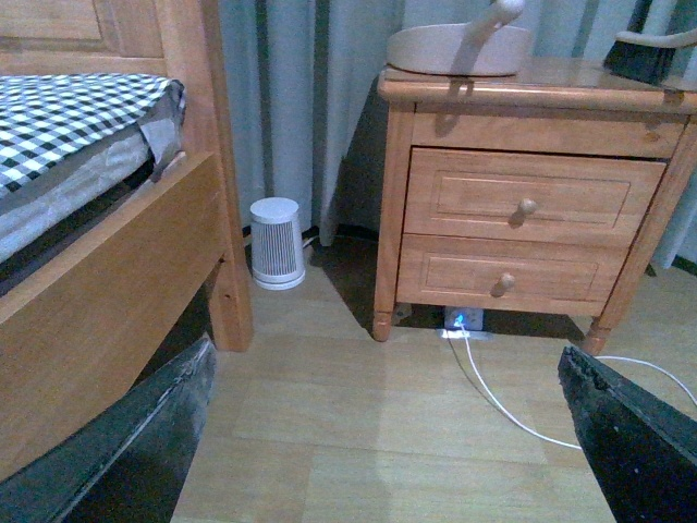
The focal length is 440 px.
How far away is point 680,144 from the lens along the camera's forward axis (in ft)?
2.075

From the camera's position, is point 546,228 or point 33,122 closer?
point 33,122

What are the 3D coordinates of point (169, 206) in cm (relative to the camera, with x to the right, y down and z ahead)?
(-20.7, -7.1, 50.2)

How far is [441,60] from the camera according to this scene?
644 millimetres

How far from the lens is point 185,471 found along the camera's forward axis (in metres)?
0.097

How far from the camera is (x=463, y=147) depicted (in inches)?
26.43

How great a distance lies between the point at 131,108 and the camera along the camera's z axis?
1.497 ft

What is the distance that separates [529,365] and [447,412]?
21.3 cm

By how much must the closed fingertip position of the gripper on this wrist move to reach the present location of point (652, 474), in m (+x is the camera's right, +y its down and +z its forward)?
(0.042, 0.013, -0.029)

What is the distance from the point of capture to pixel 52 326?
0.325 meters

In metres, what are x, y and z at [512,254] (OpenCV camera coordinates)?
(0.286, -0.023, 0.756)

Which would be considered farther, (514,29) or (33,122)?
(514,29)

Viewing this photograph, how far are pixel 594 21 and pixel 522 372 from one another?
0.706m

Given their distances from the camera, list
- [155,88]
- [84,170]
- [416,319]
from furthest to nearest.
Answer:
1. [416,319]
2. [155,88]
3. [84,170]

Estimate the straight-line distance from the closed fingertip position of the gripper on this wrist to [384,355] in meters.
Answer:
0.783

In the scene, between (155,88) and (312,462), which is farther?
(312,462)

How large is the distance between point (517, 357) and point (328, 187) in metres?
0.586

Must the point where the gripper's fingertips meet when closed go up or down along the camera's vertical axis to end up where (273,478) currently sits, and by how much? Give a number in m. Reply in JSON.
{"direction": "down", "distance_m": 0.293}

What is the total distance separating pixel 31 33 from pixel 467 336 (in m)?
0.887

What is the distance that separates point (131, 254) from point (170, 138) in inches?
7.71

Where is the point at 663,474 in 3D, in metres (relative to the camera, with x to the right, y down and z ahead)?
(0.052, 0.034, 0.070)

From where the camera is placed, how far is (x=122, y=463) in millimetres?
69

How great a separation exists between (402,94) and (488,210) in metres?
0.238

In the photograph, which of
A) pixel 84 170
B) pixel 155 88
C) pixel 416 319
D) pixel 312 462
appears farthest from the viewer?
pixel 416 319

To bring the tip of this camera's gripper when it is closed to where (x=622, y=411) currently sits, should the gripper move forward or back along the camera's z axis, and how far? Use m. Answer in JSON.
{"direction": "back", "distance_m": 0.021}

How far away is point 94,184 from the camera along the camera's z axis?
1.342 ft

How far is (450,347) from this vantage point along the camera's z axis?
2.912 ft
